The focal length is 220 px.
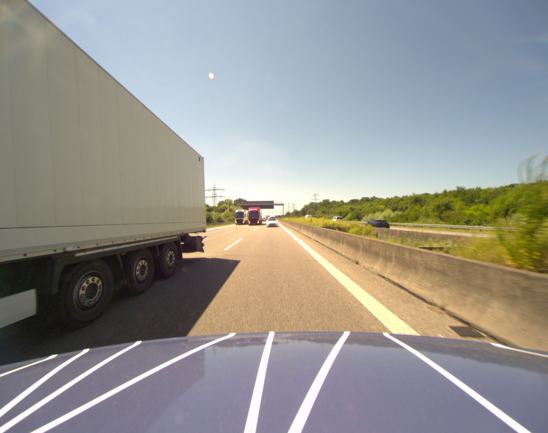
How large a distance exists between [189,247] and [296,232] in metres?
15.7

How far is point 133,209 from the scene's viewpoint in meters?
4.32

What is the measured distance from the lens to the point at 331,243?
10.3 meters

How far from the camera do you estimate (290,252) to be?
10473 mm

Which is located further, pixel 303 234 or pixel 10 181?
pixel 303 234

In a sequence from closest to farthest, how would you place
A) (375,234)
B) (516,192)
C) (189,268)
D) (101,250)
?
1. (101,250)
2. (189,268)
3. (375,234)
4. (516,192)

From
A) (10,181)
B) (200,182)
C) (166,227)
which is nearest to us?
(10,181)

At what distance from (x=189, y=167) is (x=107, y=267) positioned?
433 centimetres

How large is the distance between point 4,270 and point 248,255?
7798 millimetres

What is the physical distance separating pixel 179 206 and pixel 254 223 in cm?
4221

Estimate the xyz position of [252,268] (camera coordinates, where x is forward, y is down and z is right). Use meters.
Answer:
(7.30, 1.72, -0.74)

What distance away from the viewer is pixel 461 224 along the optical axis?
31.0m

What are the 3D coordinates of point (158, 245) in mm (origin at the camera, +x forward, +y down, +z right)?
(5164, 684, -2727)

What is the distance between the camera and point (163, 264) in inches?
218

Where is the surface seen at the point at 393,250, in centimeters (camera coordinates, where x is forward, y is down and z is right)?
(928, 140, 494)

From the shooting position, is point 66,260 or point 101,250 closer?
point 66,260

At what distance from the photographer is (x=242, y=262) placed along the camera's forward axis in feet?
27.2

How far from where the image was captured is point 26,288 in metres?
2.69

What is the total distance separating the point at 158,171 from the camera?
5.35 metres

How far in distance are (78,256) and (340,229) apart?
44.9 feet

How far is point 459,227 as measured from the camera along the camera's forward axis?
3107 cm

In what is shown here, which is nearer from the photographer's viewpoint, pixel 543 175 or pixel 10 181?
pixel 10 181

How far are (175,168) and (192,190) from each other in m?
1.31
